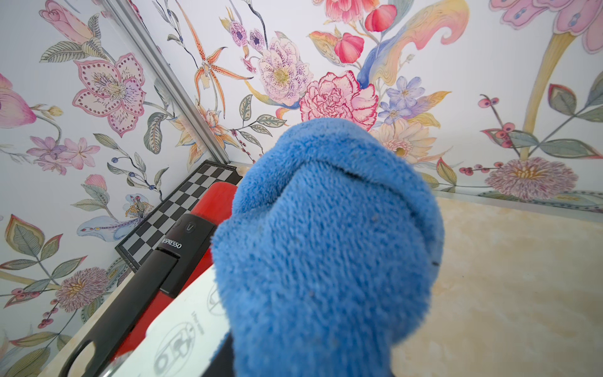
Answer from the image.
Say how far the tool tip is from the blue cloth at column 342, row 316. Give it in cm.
I estimate 4.8 centimetres.
